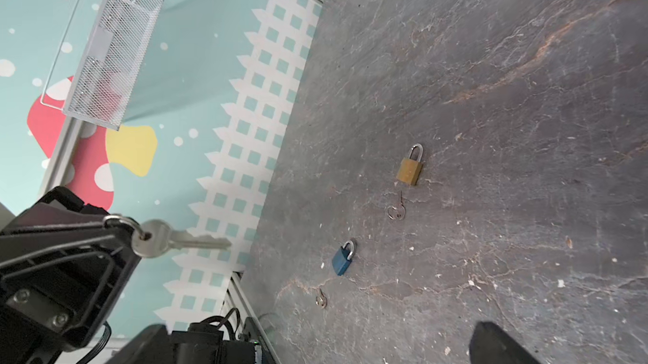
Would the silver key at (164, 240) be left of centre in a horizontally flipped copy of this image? no
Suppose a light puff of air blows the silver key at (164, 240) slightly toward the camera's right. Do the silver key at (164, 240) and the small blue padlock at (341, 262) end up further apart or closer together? closer together
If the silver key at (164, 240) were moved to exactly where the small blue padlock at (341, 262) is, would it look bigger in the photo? no
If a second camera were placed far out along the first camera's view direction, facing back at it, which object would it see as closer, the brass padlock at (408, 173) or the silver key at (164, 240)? the brass padlock
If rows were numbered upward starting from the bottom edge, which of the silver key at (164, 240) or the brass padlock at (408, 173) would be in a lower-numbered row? the silver key
